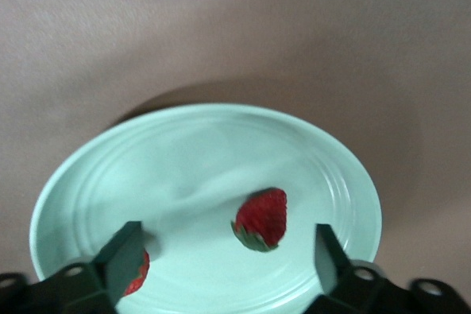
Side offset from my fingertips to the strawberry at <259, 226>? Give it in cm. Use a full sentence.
For the fingers to line up with the strawberry at <259, 226>, the hand should shift 1.7 cm to the right.
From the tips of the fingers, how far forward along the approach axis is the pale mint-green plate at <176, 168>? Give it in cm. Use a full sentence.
The remaining forward travel before the fingers are even with the pale mint-green plate at <176, 168> is 1.1 cm.
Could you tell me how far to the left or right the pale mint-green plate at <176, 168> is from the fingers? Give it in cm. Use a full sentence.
With respect to the gripper tips, the lateral displacement of the pale mint-green plate at <176, 168> is 3.0 cm to the left.
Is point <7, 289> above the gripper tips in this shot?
No.
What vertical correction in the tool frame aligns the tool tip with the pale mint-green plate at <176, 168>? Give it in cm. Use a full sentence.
The up/down offset of the pale mint-green plate at <176, 168> from the tool axis, in the gripper frame, is 3.8 cm up.
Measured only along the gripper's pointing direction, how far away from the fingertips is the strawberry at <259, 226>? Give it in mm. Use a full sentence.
Only counting the approach direction, the strawberry at <259, 226> is forward of the fingertip plane by 19 mm.
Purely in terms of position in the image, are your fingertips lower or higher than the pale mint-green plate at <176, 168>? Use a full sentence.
The fingertips are lower in the image.
